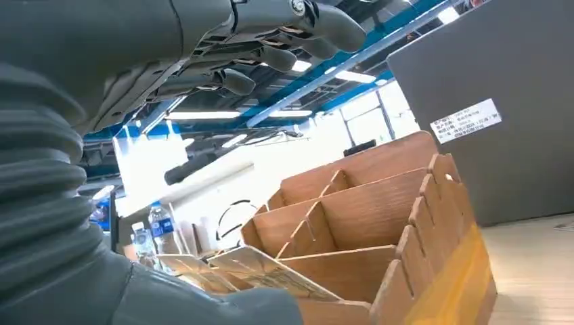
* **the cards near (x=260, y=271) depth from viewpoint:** 149 mm
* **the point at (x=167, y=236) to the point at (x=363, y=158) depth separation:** 628 mm
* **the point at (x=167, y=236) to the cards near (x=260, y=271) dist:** 860 mm
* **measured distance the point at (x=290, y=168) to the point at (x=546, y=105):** 463 mm
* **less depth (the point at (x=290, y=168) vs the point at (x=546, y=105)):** the point at (x=546, y=105)
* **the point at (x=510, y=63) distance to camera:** 279 mm
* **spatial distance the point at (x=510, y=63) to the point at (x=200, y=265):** 332 mm
